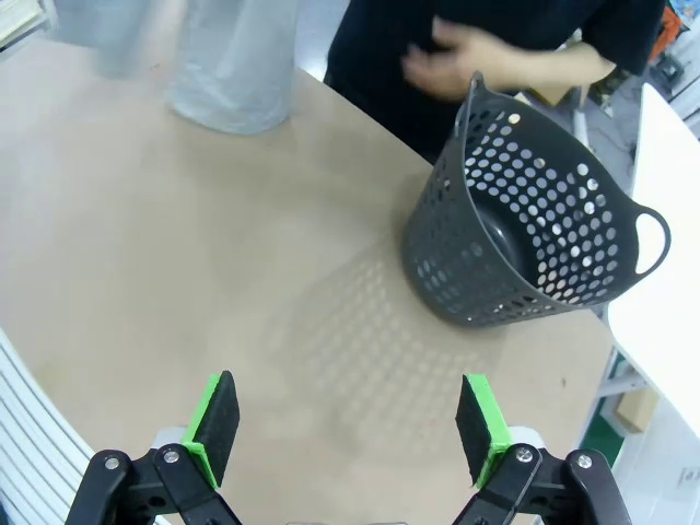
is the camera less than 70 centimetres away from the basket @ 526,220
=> yes
